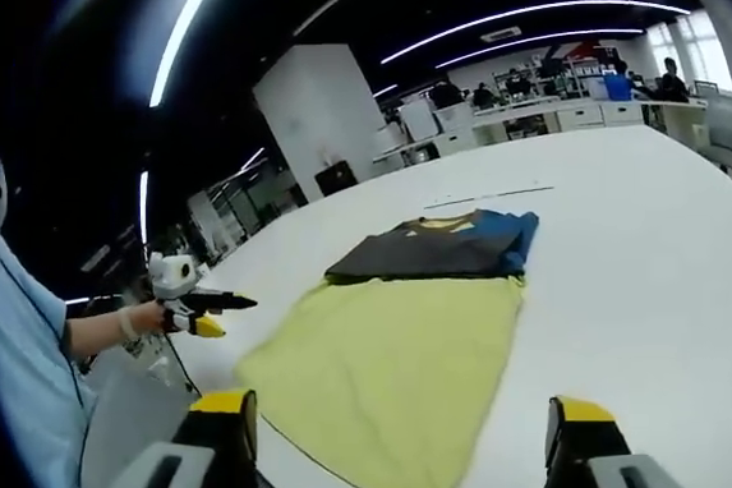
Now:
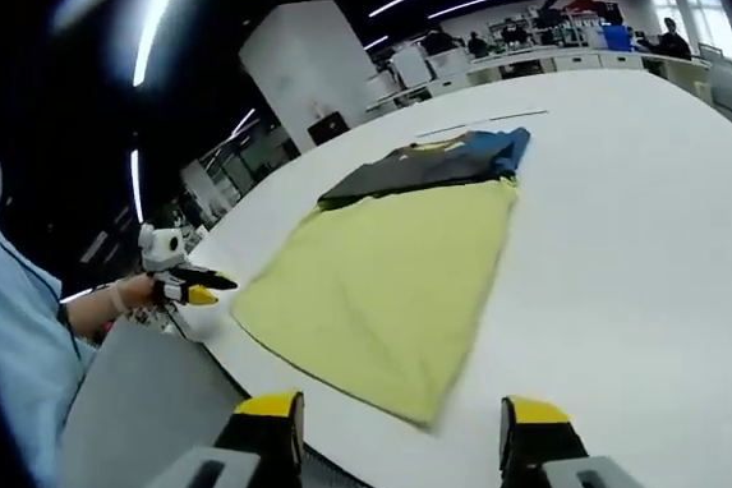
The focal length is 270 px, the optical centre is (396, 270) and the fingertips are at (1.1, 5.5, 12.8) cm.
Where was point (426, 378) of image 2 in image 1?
[431, 484]
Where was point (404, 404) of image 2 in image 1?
out of view
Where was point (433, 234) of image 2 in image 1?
[441, 336]
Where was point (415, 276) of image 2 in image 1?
[422, 381]
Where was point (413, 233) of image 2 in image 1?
[420, 331]
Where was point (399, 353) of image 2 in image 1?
[406, 457]
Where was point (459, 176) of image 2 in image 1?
[467, 270]
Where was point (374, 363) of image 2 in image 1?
[382, 463]
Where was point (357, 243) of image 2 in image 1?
[364, 332]
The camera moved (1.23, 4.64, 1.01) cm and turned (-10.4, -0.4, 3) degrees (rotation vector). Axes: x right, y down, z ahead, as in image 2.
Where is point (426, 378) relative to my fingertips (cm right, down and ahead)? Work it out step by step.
In image 1: (431, 484)
Lens distortion: too large to triangulate
Estimated depth ≈ 14.7 cm
Right of the camera ≈ 1.8 cm
Down from the camera ≈ 6.2 cm
From the fingertips = (right, down, depth) - fingertips = (1.8, 6.2, 14.7) - (1.1, 5.5, 12.8) = (0.7, 0.7, 1.9) cm
Between the fingers? no
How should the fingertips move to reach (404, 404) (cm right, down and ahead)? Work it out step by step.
In image 1: out of view, so can't triangulate
Estimated depth ≈ 14.1 cm
Right of the camera ≈ 0.5 cm
Down from the camera ≈ 7.6 cm
From the fingertips = (right, down, depth) - fingertips = (0.5, 7.6, 14.1) - (1.1, 5.5, 12.8) = (-0.6, 2.1, 1.3) cm
Between the fingers? no
